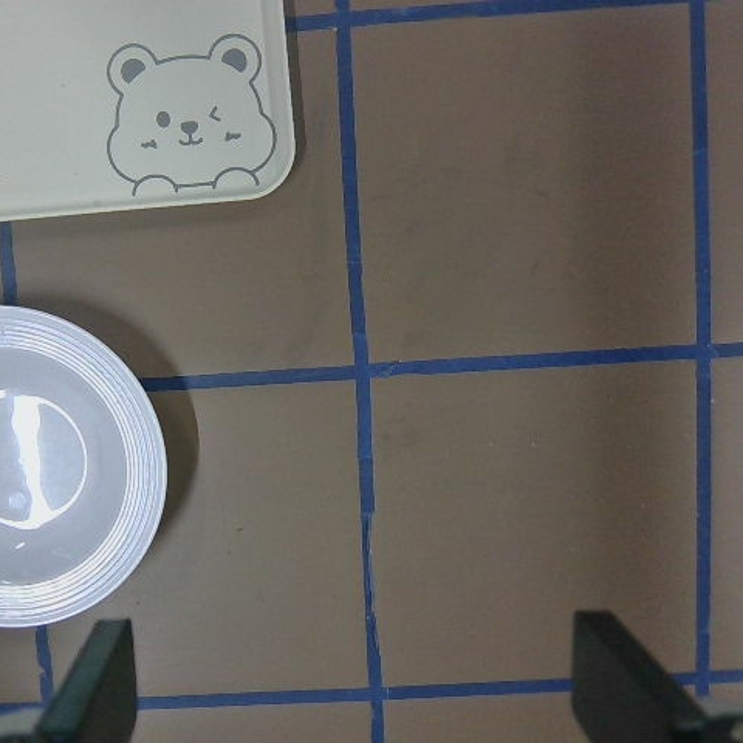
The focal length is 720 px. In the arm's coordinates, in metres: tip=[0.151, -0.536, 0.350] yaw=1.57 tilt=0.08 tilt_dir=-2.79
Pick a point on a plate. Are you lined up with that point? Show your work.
Plate: at (5, 448)
Where the gripper would land: (329, 436)
Gap right in the image ≈ -0.232 m
Gap up in the image ≈ -0.003 m
Image right, in the arm's axes = (cos(yaw), sin(yaw)) = (cos(1.57), sin(1.57)) = (0.001, 1.000)
Image up, in the arm's axes = (-sin(yaw), cos(yaw)) = (-1.000, 0.001)
Move = gap right · image right + gap up · image up = -0.232 · (0.001, 1.000) + (-0.003) · (-1.000, 0.001) = (0.003, -0.232) m
New position = tip + move = (0.151, -0.536) + (0.003, -0.232) = (0.154, -0.768) m
Distance to move = √(0.003² + (-0.232)²) = 0.232 m
Lined up (within 0.02 m)? 0.232 ≥ 0.02, so no
